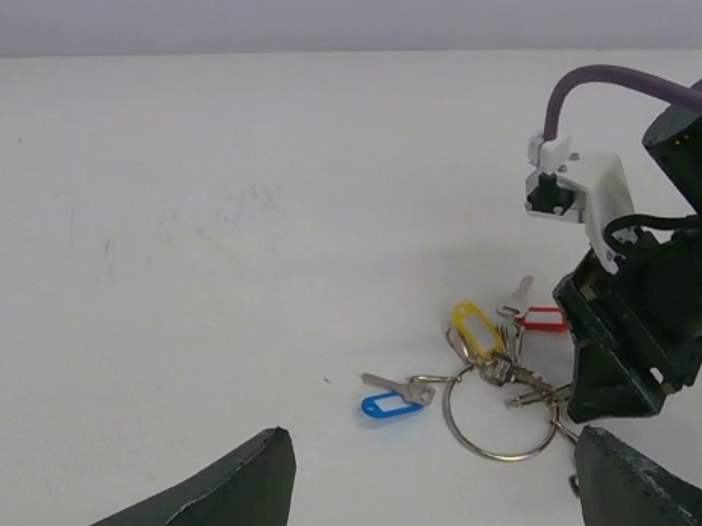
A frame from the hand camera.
Along the gripper's pointing direction, the yellow key lies ahead of the fingertips by 257 mm.
The left/right gap between the gripper fingers and the yellow key measures 26 mm to the right.
